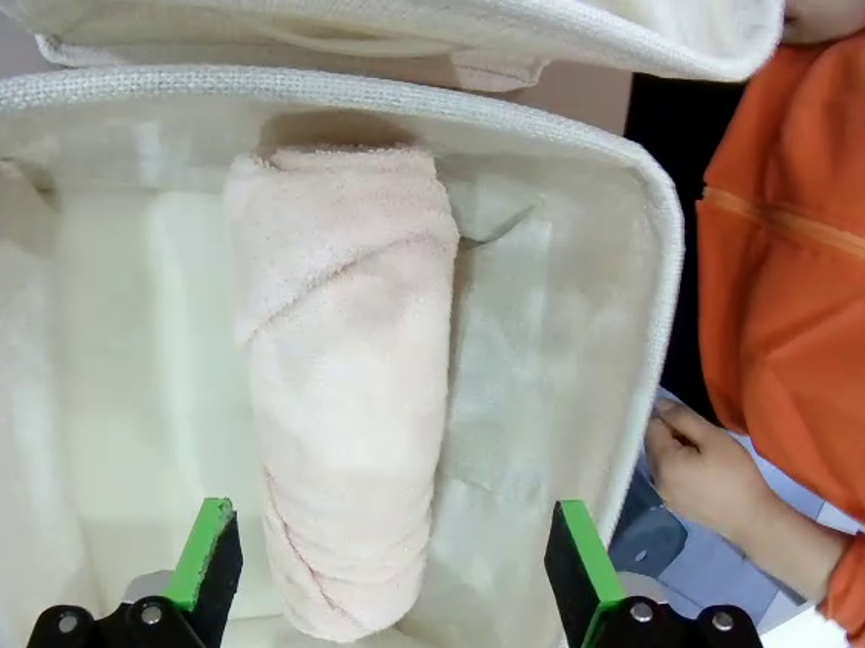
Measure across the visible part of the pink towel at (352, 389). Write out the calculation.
Actual size ~ 6.8 cm
Edges: (253, 399), (449, 380)
Size in the image = sqrt((449 - 253)**2 + (399 - 380)**2) = 197 px
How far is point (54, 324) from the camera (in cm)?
19.6
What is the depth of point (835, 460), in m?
0.30
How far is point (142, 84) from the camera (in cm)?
9.4
